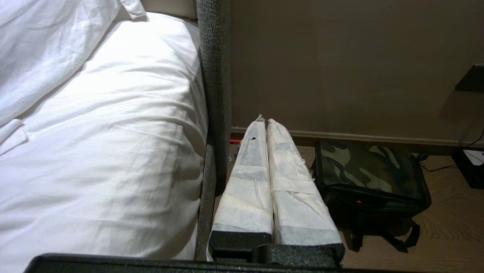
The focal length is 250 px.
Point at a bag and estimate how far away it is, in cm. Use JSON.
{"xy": [367, 175], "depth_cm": 74.2}
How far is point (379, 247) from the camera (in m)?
0.785
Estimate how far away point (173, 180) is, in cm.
34.1
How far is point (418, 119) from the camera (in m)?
0.920
